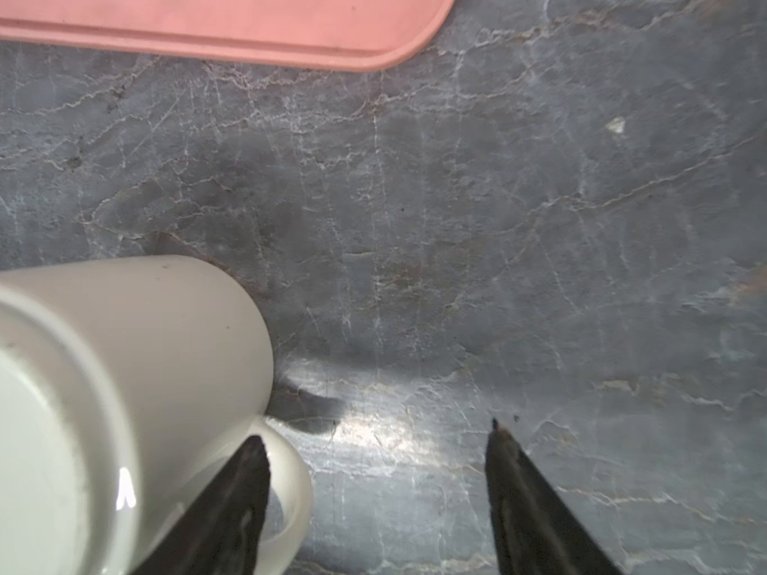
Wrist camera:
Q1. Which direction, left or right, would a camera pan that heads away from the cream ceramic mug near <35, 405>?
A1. Right.

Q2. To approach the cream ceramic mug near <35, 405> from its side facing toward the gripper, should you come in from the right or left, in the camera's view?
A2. Right.

